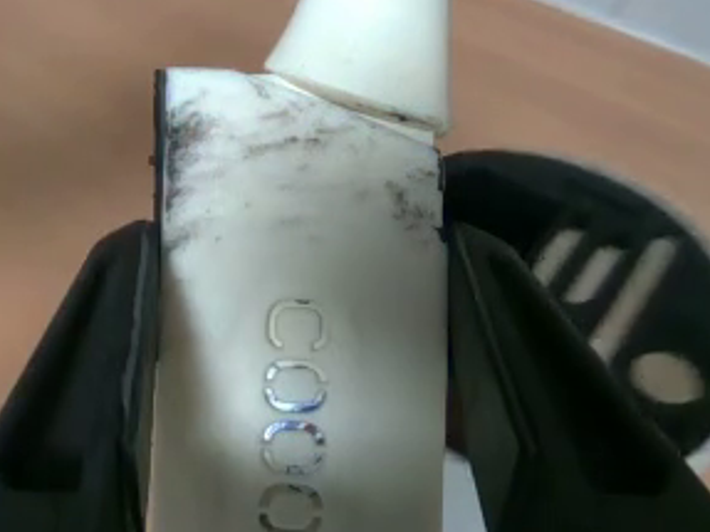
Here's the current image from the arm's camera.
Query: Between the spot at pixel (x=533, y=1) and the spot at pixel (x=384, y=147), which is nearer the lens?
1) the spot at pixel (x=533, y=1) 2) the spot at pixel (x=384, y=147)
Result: 2
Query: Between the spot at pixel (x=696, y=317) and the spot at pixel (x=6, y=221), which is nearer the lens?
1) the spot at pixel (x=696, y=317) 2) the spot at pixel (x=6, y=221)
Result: 1
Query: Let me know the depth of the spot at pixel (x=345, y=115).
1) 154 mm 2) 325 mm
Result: 1
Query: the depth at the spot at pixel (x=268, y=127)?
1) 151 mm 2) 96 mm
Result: 1
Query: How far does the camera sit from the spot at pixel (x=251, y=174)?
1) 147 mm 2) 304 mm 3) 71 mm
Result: 1
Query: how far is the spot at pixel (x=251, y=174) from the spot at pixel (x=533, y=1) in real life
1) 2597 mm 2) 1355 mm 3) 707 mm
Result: 3
